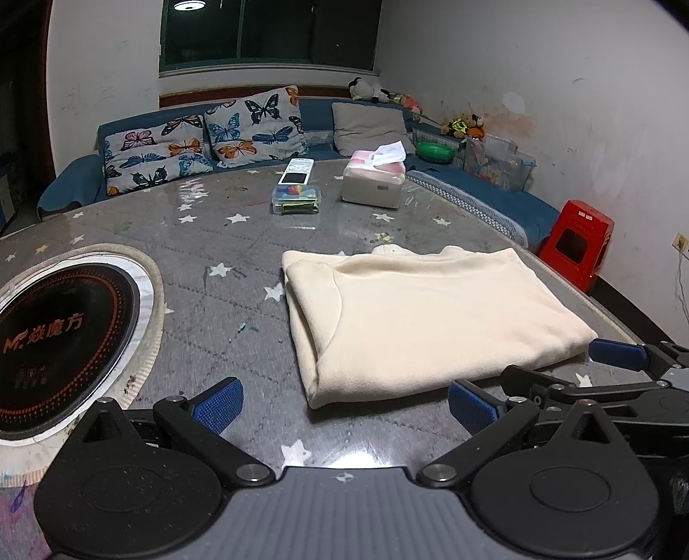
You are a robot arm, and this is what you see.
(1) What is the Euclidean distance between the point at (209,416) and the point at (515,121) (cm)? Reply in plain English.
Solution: Straight-line distance, the point at (209,416) to the point at (515,121): 236.8 centimetres.
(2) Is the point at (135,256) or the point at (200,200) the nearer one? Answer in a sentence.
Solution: Looking at the point at (135,256) and the point at (200,200), the camera sits closer to the point at (135,256).
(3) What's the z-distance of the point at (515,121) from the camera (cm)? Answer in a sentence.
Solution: By my estimate, the point at (515,121) is 170.1 centimetres from the camera.
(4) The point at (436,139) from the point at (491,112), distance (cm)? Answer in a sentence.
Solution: distance from the point at (436,139) to the point at (491,112) is roughly 48.2 centimetres
